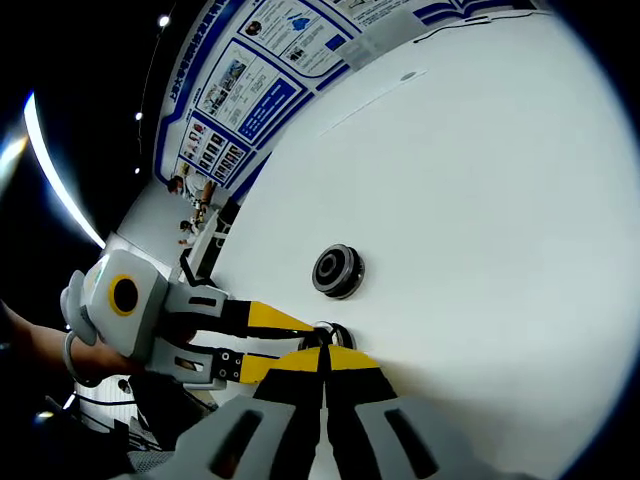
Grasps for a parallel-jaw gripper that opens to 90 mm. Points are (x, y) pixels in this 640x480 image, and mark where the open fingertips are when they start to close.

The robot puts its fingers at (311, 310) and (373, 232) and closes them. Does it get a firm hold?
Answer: No

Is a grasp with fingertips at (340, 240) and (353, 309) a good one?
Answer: Yes

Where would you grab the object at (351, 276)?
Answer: [[345, 239], [345, 309]]

